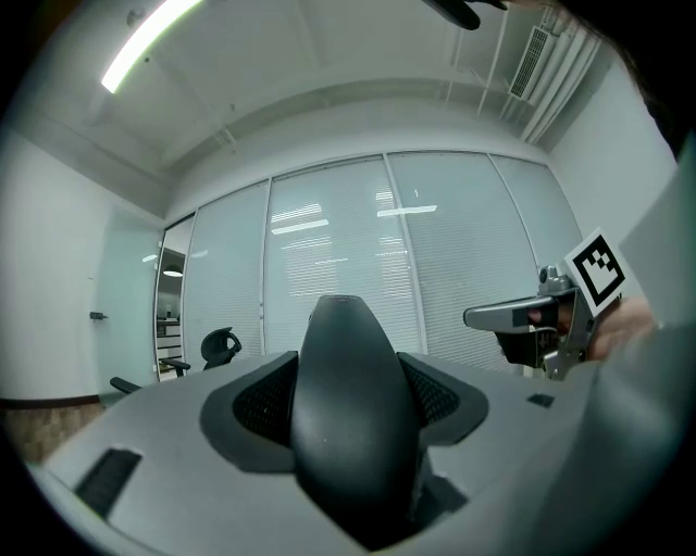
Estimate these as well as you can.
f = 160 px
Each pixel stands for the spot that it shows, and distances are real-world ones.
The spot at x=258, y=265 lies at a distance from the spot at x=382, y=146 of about 154.8cm.
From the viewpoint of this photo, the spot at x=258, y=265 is 119.7cm away.
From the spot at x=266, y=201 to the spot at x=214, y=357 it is 127.1cm.
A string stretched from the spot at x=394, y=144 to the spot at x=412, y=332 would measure 164.2cm.
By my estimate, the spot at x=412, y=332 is 95.5cm from the camera.
